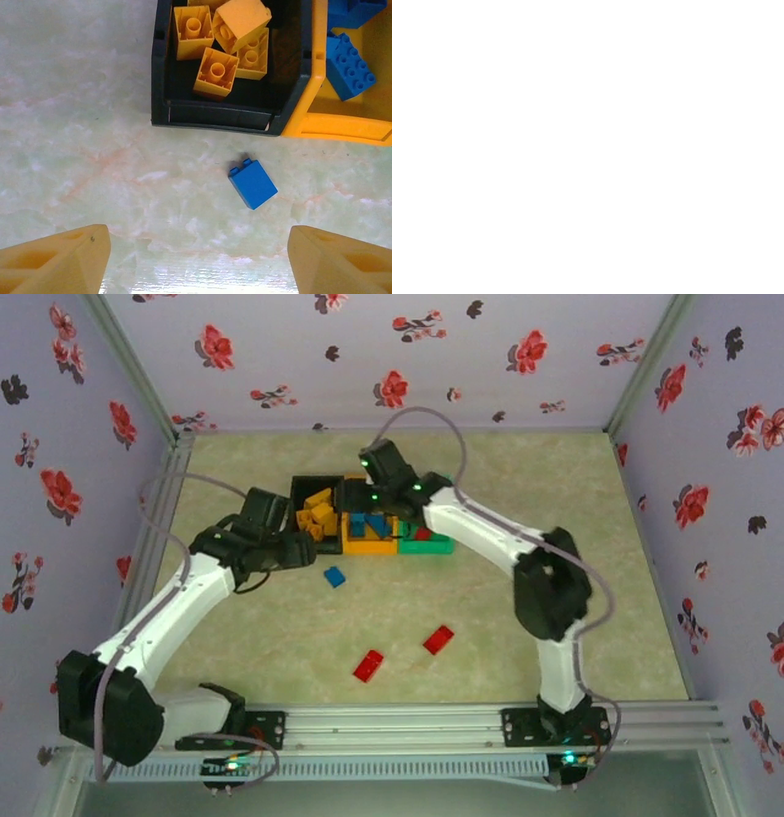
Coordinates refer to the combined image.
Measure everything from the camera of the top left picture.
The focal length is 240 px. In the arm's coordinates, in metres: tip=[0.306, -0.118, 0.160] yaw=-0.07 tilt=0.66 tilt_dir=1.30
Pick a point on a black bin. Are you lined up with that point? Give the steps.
Black bin: pixel (214, 117)
Spot straight below the gripper: (177, 195)
Error right in the image ≈ 0.028 m
Error up in the image ≈ 0.071 m
Image right, in the arm's axes = (cos(yaw), sin(yaw)) = (cos(-0.07), sin(-0.07)) = (0.998, -0.070)
Image up, in the arm's axes = (-sin(yaw), cos(yaw)) = (0.070, 0.998)
Move = error right × image right + error up × image up = 0.028 × (0.998, -0.070) + 0.071 × (0.070, 0.998) = (0.033, 0.069) m
New position = tip + move = (0.306, -0.118) + (0.033, 0.069) = (0.339, -0.049) m
Distance to move = √(0.033² + 0.069²) = 0.076 m
Lined up (within 0.02 m)? 0.076 ≥ 0.02, so no
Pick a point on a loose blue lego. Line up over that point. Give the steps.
Loose blue lego: pixel (252, 184)
Spot straight below the gripper: (177, 195)
Error right in the image ≈ 0.072 m
Error up in the image ≈ 0.012 m
Image right, in the arm's axes = (cos(yaw), sin(yaw)) = (cos(-0.07), sin(-0.07)) = (0.998, -0.070)
Image up, in the arm's axes = (-sin(yaw), cos(yaw)) = (0.070, 0.998)
Move = error right × image right + error up × image up = 0.072 × (0.998, -0.070) + 0.012 × (0.070, 0.998) = (0.073, 0.007) m
New position = tip + move = (0.306, -0.118) + (0.073, 0.007) = (0.379, -0.111) m
Distance to move = √(0.073² + 0.007²) = 0.073 m
Lined up before the move (within 0.02 m)? 0.073 ≥ 0.02, so no
